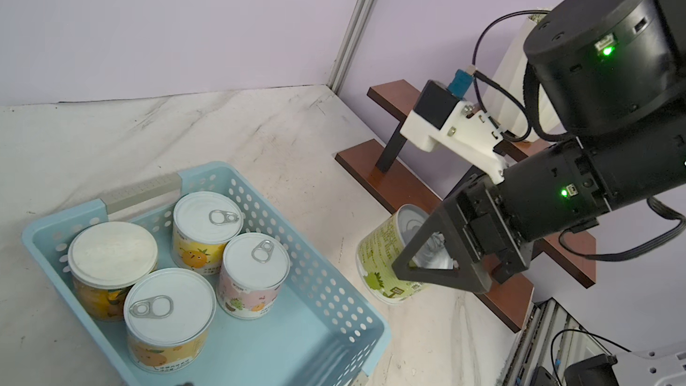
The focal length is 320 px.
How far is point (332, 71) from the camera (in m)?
0.84
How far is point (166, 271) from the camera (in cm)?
31.1
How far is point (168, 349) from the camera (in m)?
0.28
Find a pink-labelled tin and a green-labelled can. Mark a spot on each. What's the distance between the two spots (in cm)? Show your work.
Pink-labelled tin: pixel (255, 257), depth ~ 36.6 cm
Green-labelled can: pixel (381, 247), depth ~ 29.9 cm
Difference in the image plane ~ 14.0 cm
Depth difference = 36.6 - 29.9 = 6.7 cm
Distance = sqrt(difference in the image plane**2 + depth difference**2) = sqrt(14.0**2 + 6.7**2) = 15.5 cm
